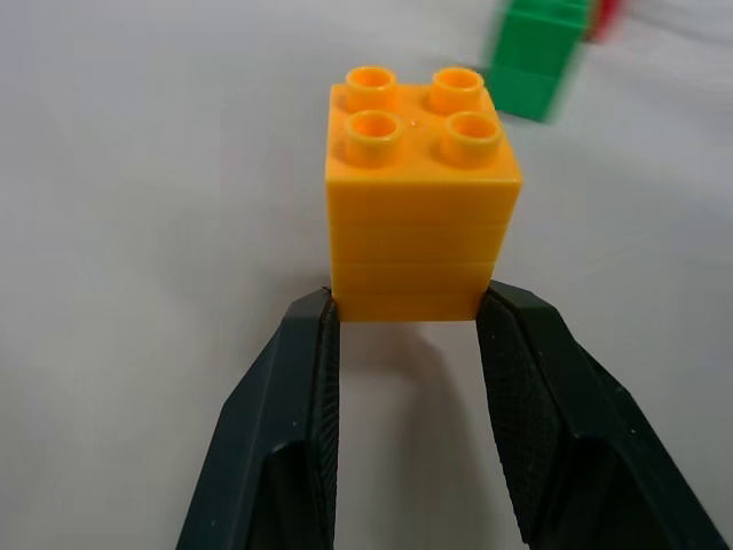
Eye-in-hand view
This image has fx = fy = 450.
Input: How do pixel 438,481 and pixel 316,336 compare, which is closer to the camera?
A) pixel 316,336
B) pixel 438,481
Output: A
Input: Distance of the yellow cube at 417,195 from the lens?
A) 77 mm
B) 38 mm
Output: A
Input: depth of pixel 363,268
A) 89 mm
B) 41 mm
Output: A
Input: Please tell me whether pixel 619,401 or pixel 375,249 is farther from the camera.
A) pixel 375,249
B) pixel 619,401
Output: A
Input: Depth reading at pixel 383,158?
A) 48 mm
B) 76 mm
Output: B
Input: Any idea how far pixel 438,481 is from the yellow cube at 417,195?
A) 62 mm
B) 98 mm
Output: A
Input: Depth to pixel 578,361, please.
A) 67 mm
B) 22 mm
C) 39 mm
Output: A
